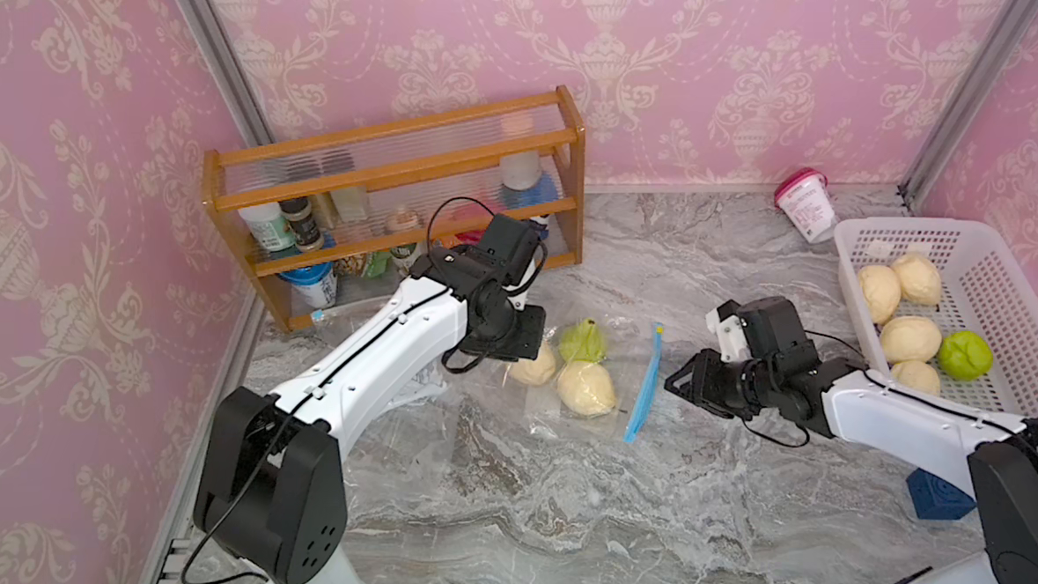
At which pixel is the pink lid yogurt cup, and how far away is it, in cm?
(802, 193), 113.5 cm
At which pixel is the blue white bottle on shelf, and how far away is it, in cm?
(525, 184), 102.0 cm
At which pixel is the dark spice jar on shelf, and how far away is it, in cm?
(298, 210), 88.7 cm
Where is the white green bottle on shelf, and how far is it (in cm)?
(267, 225), 90.4 cm
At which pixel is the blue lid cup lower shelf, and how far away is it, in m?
(316, 284), 0.977 m
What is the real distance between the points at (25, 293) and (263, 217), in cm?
27.7
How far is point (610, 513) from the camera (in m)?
0.862
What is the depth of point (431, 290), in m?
0.589
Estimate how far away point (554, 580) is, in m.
0.808
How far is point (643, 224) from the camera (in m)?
1.179
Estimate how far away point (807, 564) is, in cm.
81.6
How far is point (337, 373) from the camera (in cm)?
49.8
